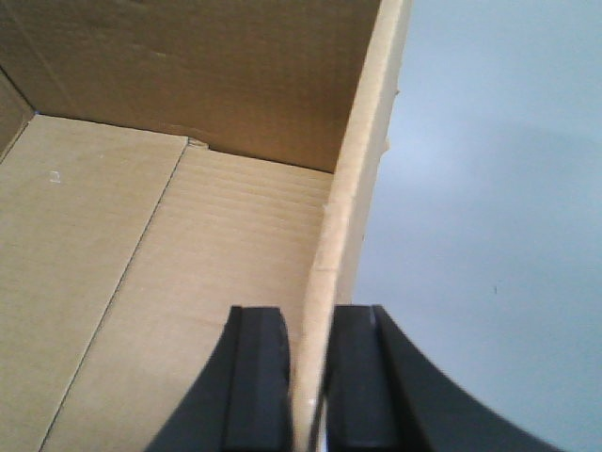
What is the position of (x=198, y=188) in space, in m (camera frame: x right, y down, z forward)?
(-0.074, -0.016, 0.342)

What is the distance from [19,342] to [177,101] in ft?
0.602

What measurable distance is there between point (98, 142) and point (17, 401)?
0.185m

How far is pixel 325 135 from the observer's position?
31.6cm

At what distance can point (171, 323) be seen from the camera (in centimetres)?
29.5

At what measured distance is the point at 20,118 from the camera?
0.381 metres

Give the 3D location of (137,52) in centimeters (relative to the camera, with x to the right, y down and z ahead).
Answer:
(-9.5, -9.3, 27.6)

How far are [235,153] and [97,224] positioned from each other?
0.360ft

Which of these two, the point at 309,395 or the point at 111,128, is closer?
the point at 309,395

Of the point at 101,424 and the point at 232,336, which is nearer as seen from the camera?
the point at 232,336

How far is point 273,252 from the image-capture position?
1.055 ft

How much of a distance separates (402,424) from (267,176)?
27.6 centimetres

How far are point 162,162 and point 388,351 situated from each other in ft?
0.973

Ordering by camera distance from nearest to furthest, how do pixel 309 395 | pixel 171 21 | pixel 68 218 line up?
pixel 309 395 < pixel 171 21 < pixel 68 218

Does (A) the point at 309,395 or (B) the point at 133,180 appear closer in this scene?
(A) the point at 309,395

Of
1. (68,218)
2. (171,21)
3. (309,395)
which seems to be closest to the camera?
(309,395)

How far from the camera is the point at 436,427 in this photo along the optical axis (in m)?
0.065

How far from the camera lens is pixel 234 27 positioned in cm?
25.2

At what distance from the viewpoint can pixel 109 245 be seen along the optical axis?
32.4 centimetres

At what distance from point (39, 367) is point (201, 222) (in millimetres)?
132

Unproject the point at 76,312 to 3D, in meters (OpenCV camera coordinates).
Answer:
(-0.143, 0.065, 0.302)

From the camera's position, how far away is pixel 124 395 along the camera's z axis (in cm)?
27.8

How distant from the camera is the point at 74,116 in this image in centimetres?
37.5
